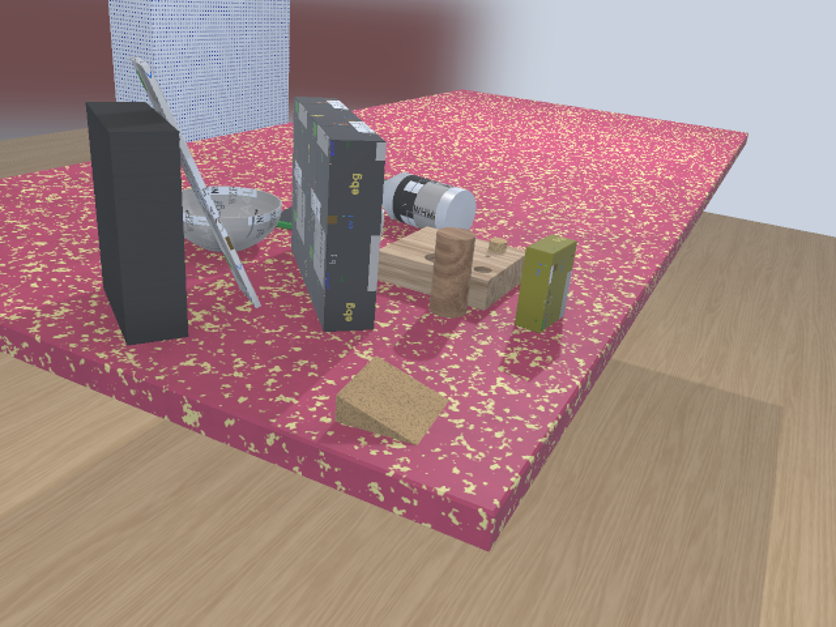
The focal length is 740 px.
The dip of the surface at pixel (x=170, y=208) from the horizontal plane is 90 deg.
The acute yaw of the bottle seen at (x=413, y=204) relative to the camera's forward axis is 52 deg.
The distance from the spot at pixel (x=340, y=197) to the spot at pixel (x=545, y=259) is 0.184 m.
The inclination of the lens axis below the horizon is 24 deg.
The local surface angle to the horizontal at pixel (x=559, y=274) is 90 deg.
